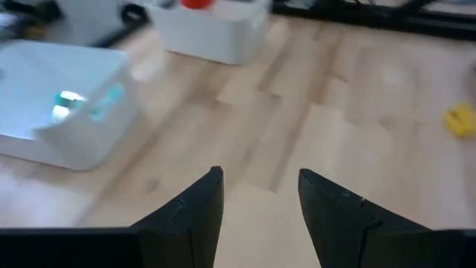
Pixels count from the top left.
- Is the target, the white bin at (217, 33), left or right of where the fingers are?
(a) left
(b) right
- (a)
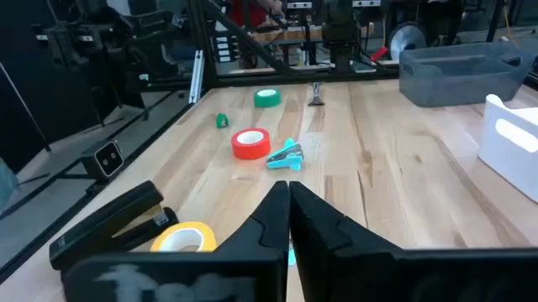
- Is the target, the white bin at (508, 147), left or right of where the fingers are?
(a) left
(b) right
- (b)
